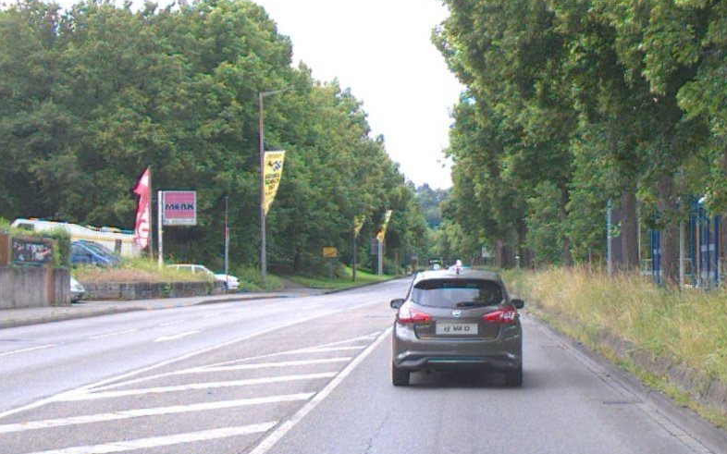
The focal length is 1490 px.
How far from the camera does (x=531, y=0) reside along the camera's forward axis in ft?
83.9

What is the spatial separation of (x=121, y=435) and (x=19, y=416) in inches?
80.6

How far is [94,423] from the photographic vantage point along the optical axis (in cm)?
1512

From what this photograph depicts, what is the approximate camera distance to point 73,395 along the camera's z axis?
18010mm

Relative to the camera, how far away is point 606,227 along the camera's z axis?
165ft

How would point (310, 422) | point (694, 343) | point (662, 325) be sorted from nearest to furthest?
point (310, 422)
point (694, 343)
point (662, 325)

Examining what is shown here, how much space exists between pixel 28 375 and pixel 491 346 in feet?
22.1

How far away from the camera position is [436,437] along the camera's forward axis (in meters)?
13.6

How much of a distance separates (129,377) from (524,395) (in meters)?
5.92

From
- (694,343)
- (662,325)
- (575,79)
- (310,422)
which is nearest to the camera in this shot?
(310,422)

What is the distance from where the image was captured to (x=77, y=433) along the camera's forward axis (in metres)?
14.1

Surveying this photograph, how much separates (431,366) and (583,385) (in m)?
2.38

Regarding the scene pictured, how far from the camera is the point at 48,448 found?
42.2 feet

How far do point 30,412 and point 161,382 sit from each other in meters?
4.65

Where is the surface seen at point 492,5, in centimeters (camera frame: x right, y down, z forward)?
(222, -363, 2563)

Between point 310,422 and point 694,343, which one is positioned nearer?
point 310,422

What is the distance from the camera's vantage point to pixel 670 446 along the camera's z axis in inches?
514

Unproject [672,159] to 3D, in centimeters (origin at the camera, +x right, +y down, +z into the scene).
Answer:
(583, -122, 2784)

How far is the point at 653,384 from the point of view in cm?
1756

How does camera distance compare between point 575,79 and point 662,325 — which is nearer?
point 662,325

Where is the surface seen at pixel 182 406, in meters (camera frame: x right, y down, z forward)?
(-2.00, 1.91, 16.81)

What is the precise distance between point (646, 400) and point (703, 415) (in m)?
3.27
